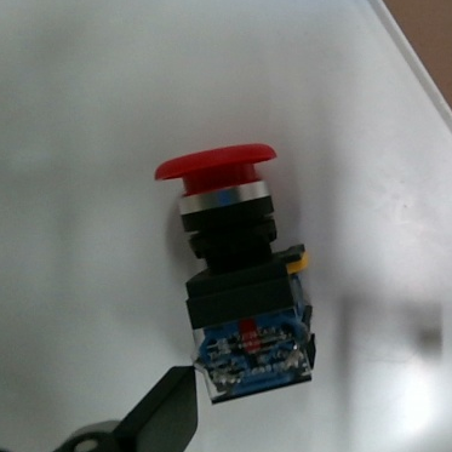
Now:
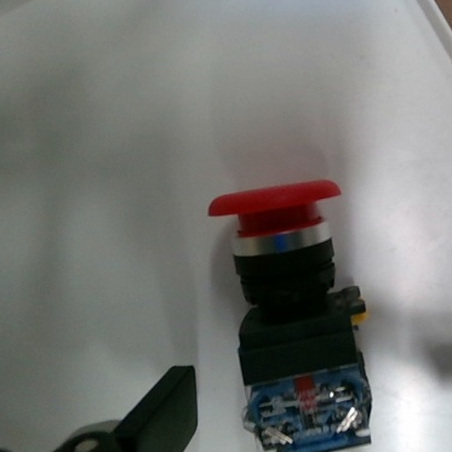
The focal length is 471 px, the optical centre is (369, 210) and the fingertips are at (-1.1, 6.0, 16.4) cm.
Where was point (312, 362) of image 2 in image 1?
[253, 306]
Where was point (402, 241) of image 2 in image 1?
[347, 202]
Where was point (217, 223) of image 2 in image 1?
[169, 190]
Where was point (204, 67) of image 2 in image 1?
[157, 46]
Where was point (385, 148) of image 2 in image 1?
[330, 118]
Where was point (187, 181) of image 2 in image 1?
[141, 152]
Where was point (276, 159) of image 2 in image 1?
[224, 130]
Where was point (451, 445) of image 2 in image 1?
[400, 390]
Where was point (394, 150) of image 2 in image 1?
[338, 120]
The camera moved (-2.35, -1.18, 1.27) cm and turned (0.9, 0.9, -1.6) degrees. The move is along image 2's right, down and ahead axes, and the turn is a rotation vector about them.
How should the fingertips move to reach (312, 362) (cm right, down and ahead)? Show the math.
In image 1: (253, 306)
Lens distortion: small
With the camera's turn undone = (253, 306) rotated by (-0.9, -0.9, 1.6) degrees = (242, 311)
Shift in x = 242 - 312 = -70 px
Pixels from centre = 242 - 369 = -127 px
Depth = (focal length * move right - pixels from centre * move ahead) / shift = (471 * (-2.35) - (-127) * 1.27) / (-70) = (-1106.85 - (-161.29)) / (-70) = -945.56 / (-70) = 13.5 cm
Right of the camera = (x - centre x) * depth / focal length = (312 - 369) * 13.5 / 471 = -1.6 cm
Down from the camera = (y - centre y) * depth / focal length = (362 - 210) * 13.5 / 471 = 4.4 cm
From the fingertips = (right, down, depth) - fingertips = (-1.6, 4.4, 13.5) - (-1.1, 6.0, 16.4) = (-0.5, -1.6, -2.9) cm
If I closed now, would that point be between the fingertips? no
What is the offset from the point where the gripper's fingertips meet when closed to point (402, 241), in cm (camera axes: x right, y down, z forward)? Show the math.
In image 1: (347, 202)
Lens distortion: small
With the camera's turn undone = (347, 202) rotated by (-0.9, -0.9, 1.6) degrees = (340, 209)
Shift in x = 340 - 402 = -62 px
Pixels from centre = 340 - 369 = -29 px
Depth = (focal length * move right - pixels from centre * move ahead) / shift = (471 * (-2.35) - (-29) * 1.27) / (-62) = (-1106.85 - (-36.83)) / (-62) = -1070.02 / (-62) = 17.3 cm
Right of the camera = (x - centre x) * depth / focal length = (402 - 369) * 17.3 / 471 = 1.2 cm
Down from the camera = (y - centre y) * depth / focal length = (241 - 210) * 17.3 / 471 = 1.1 cm
From the fingertips = (right, down, depth) - fingertips = (1.2, 1.1, 17.3) - (-1.1, 6.0, 16.4) = (2.3, -4.9, 0.9) cm
If I closed now, would that point be between the fingertips? no
